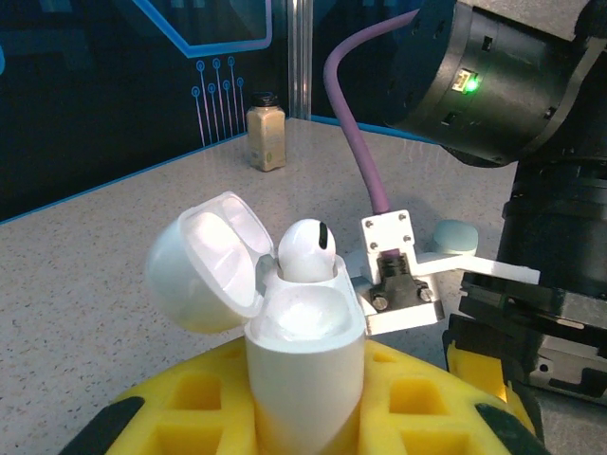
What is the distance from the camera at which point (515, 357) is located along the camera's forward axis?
5.51 inches

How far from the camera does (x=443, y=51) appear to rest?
0.131 metres

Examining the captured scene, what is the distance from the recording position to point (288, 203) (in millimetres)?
457

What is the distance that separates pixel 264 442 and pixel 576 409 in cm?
12.2

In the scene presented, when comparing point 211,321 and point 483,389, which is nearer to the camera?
point 211,321

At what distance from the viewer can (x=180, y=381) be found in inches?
2.58

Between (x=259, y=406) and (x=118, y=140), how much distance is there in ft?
1.864

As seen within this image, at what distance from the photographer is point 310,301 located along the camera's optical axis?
69 mm

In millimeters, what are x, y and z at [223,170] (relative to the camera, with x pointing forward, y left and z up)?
(548, 119, 84)

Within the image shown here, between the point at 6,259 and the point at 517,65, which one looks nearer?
the point at 517,65

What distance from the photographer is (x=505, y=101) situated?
0.137 m

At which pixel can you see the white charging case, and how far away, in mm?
(303,351), 55 mm

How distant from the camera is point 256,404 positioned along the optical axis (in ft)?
0.201

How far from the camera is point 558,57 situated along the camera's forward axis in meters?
0.137

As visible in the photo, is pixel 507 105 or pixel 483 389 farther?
pixel 483 389

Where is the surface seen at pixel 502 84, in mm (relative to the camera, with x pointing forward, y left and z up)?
(134, -73, 52)

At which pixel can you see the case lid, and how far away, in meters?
(204, 265), 0.055 meters

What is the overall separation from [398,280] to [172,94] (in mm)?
558

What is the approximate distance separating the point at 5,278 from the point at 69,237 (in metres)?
0.072
